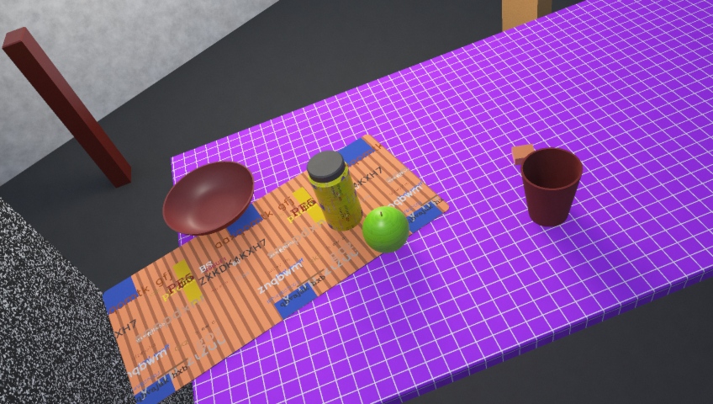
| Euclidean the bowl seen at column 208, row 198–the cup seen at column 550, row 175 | 600 millimeters |
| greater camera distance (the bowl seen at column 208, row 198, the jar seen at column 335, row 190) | The bowl |
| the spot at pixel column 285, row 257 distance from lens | 883 millimeters |
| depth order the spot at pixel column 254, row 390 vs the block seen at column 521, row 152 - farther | The block seen at column 521, row 152 |
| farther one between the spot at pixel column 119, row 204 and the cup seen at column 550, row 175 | The spot at pixel column 119, row 204 |
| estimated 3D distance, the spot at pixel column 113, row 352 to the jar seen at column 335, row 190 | 819 millimeters |
